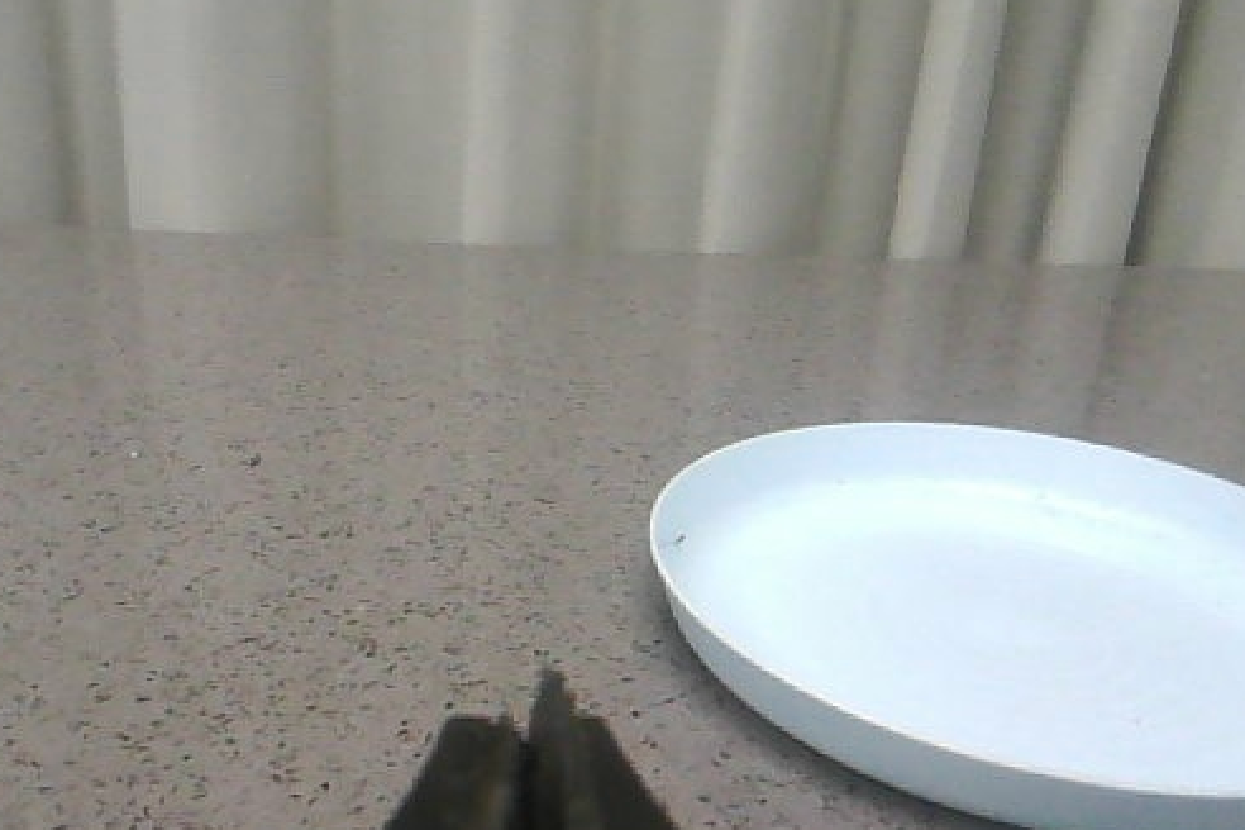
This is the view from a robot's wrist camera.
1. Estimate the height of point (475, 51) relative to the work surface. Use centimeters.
About 9.8 centimeters
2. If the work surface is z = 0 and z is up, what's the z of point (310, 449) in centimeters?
About 0.0 centimeters
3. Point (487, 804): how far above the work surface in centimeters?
About 9.0 centimeters
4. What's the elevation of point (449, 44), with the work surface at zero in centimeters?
About 10.0 centimeters
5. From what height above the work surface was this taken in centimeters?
About 15.2 centimeters
